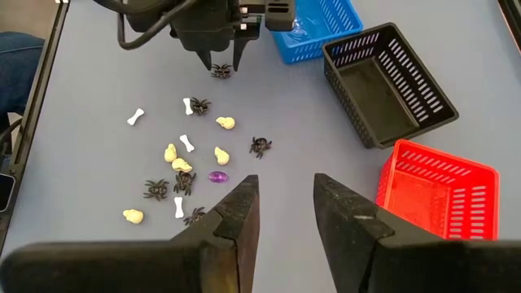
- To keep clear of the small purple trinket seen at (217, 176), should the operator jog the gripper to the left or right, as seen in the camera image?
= right
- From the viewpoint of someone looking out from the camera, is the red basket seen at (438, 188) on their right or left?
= right
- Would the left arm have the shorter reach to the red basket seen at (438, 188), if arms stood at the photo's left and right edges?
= no
